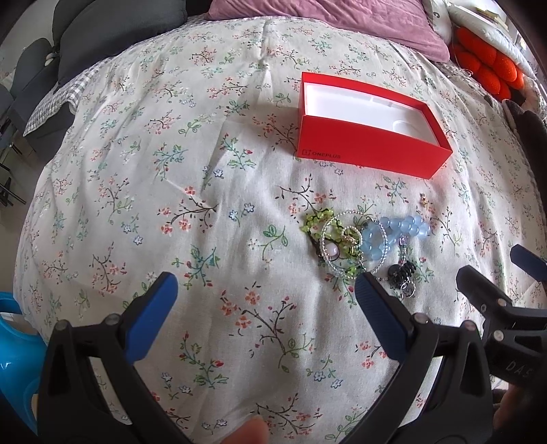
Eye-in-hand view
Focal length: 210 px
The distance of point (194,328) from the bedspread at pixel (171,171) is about 15.6 centimeters.
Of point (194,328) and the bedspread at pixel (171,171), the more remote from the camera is the bedspread at pixel (171,171).
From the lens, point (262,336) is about 14.0 centimeters away.
